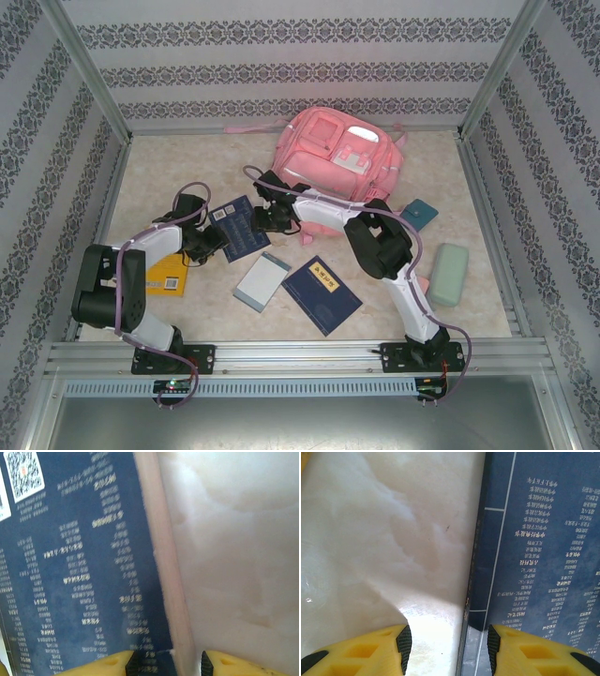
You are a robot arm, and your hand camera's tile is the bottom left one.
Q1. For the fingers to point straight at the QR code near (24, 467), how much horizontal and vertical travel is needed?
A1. It needs 0.071 m to the left and 0.075 m up.

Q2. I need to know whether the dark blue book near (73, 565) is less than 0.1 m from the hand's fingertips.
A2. Yes.

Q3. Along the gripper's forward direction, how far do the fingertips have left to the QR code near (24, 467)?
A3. 0.051 m.

